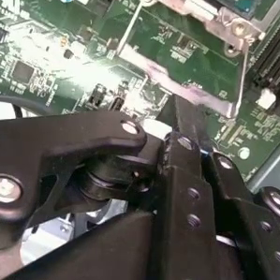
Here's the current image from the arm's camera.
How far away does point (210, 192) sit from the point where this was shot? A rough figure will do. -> about 0.10 metres
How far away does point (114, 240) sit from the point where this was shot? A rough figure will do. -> about 0.08 metres
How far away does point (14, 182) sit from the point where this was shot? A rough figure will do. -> about 0.07 metres
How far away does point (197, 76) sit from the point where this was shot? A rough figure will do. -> about 0.22 metres
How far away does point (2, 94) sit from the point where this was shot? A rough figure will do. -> about 0.23 metres
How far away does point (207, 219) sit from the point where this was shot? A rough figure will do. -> about 0.09 metres
